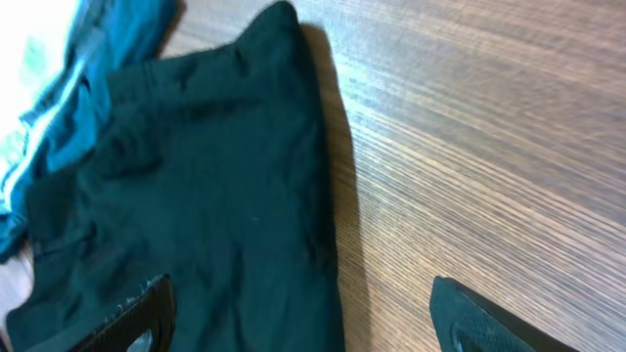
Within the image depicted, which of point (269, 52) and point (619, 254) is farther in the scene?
point (269, 52)

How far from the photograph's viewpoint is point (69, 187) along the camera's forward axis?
0.269 meters

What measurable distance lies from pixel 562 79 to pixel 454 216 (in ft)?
0.295

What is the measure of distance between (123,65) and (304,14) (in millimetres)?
193

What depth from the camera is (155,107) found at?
0.814ft

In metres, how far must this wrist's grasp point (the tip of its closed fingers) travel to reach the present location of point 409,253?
0.118

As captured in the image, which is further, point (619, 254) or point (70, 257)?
point (70, 257)

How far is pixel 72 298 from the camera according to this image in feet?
0.807

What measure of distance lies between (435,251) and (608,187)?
8.8 cm

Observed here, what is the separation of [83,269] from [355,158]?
9.06 inches

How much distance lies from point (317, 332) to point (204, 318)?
0.265 ft

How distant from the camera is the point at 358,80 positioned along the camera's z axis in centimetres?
21.4

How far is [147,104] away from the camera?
0.252 meters

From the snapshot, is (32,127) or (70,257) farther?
(32,127)

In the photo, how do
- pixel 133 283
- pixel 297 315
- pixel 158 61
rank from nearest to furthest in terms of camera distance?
pixel 297 315 < pixel 133 283 < pixel 158 61

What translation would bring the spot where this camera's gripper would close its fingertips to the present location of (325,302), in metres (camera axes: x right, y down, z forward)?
(0.010, 0.045, 0.103)

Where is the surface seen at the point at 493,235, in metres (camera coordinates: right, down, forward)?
(0.101, 0.033, 0.174)

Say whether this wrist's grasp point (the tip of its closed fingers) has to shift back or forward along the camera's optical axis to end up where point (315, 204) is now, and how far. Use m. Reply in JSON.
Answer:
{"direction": "forward", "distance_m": 0.109}

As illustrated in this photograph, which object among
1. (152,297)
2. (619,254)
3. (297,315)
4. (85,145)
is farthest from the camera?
(85,145)

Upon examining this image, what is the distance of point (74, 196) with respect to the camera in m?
0.267

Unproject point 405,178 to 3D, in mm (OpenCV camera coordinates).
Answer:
(59, 2, 197)

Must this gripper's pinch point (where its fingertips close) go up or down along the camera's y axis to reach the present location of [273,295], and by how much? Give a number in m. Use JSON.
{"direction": "down", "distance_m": 0.045}

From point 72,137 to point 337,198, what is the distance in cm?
32.4

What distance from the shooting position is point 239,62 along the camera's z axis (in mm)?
228

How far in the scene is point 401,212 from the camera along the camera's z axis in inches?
7.78

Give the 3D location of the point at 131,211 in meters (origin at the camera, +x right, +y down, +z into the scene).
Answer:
(-0.142, 0.029, 0.251)

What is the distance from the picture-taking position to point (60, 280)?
0.254 m
